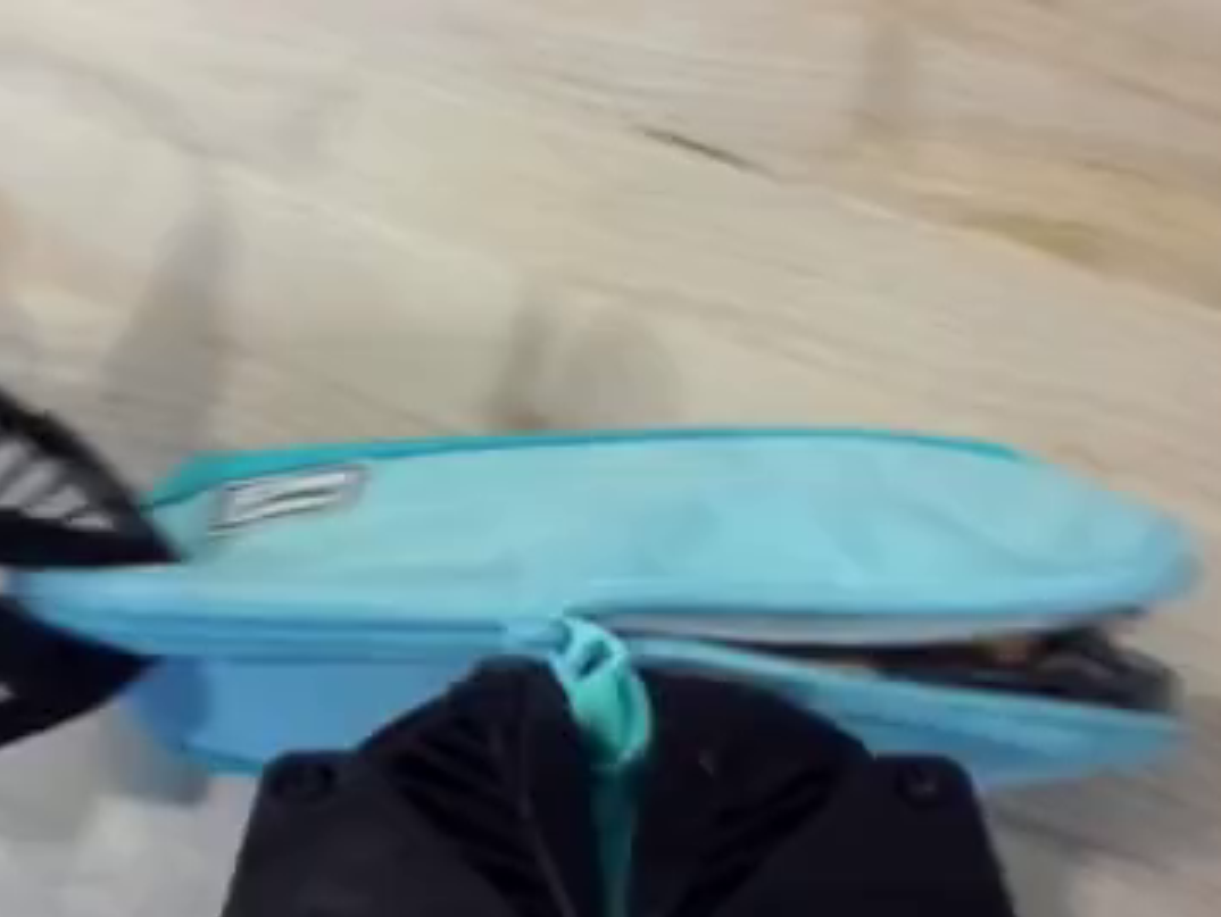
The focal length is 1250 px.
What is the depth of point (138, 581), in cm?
22.4
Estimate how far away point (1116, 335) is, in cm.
30.2
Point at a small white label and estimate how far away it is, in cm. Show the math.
Location: (298, 492)
Endpoints: (215, 510), (362, 478)
Apparent span = √((362 - 215)² + (510 - 478)²) = 150 px
Physical span ≈ 3.2 cm
Distance from the camera = focal length · physical span / apparent span = 1250 · 3.2 / 150 = 26.7 cm
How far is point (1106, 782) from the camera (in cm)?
28.9
